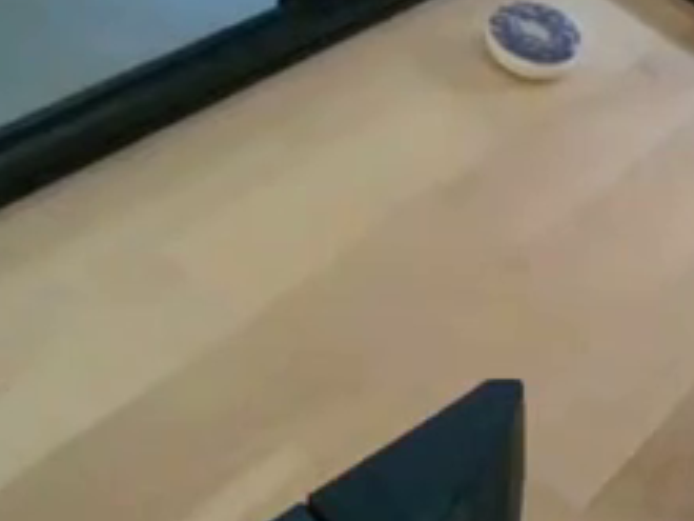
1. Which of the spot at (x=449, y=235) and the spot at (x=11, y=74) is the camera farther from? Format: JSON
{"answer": "spot at (x=11, y=74)"}
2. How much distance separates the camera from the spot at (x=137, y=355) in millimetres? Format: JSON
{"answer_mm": 387}
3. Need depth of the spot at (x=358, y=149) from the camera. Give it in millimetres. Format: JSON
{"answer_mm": 472}
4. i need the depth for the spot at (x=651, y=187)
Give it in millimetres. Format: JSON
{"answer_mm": 478}
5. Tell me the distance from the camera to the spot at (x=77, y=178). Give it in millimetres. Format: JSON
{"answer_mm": 441}
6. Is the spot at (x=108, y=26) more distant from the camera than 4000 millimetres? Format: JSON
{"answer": false}
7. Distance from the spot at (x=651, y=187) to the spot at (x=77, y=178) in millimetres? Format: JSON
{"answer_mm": 252}
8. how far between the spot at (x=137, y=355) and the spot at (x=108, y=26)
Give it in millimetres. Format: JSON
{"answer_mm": 1660}
